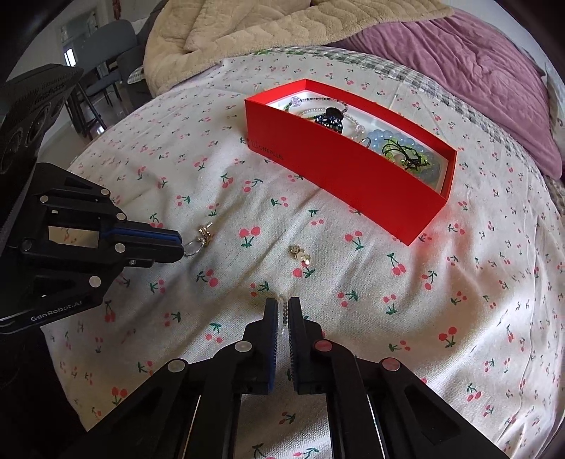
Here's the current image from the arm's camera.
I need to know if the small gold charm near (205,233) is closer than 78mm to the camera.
No.
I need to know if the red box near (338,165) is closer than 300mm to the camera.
Yes.
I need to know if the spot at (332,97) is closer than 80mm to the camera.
No.
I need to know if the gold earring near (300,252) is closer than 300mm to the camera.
Yes.
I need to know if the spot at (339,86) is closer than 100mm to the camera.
No.
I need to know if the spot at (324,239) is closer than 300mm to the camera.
Yes.
